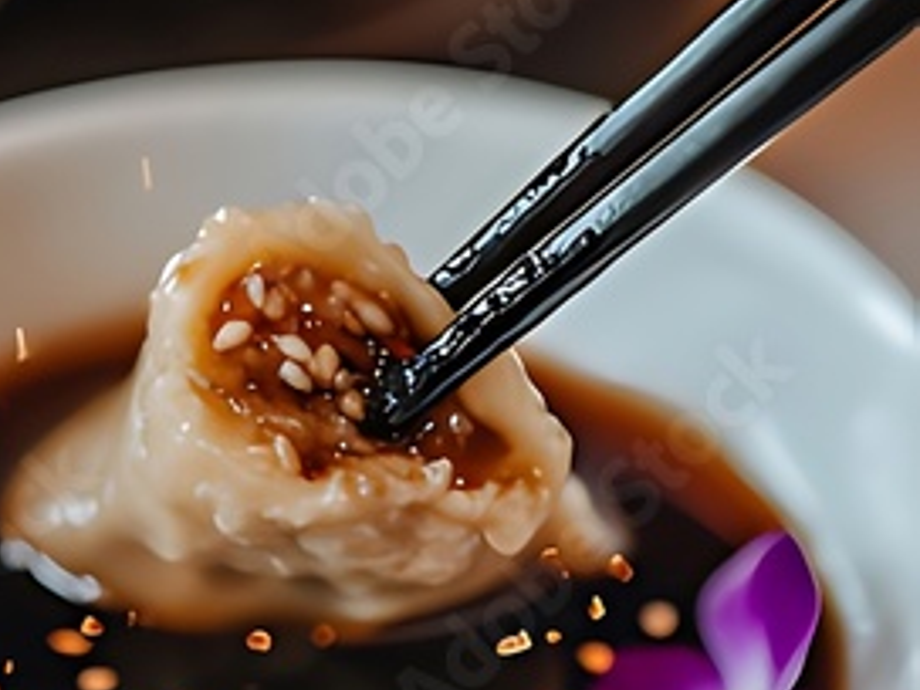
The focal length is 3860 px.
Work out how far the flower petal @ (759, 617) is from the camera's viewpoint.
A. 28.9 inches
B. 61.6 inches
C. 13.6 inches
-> C
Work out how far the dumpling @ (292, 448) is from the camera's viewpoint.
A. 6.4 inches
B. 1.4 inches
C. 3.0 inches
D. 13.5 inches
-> D
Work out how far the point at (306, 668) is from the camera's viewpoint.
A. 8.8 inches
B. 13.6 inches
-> B
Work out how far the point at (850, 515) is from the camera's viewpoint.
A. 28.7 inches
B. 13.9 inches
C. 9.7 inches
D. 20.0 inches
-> B
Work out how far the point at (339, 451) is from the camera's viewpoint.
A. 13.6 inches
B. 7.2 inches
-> A
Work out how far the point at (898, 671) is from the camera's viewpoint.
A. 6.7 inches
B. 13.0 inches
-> B
